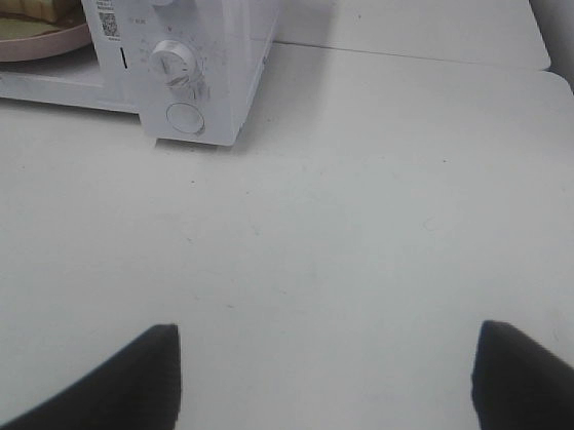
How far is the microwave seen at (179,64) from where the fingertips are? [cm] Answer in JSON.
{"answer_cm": 38.3}

